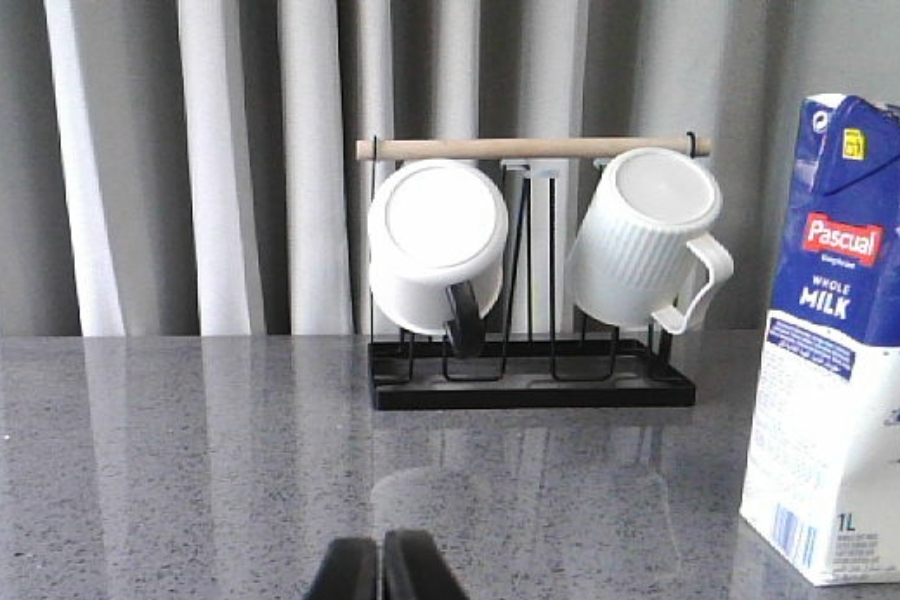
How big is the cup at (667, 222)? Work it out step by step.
True size ≈ 11.2 cm
Edges: (624, 324), (693, 162)
Size in the image = √((693 − 624)² + (324 − 162)²) = 176 px
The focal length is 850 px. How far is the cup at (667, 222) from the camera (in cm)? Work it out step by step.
Depth = focal length × true size / size in the image = 850 × 11.2 / 176 = 54.1 cm
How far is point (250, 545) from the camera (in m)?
0.40
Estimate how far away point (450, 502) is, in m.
0.44
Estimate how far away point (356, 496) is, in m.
0.45
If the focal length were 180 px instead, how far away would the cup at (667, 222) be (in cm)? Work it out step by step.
Depth = focal length × true size / size in the image = 180 × 11.2 / 176 = 11.5 cm
